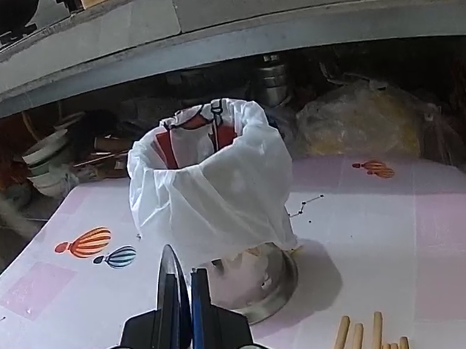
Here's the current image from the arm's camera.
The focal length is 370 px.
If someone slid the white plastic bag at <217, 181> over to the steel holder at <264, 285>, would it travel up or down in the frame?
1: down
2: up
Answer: 1
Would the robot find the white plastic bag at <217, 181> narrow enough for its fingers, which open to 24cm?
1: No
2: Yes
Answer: 2
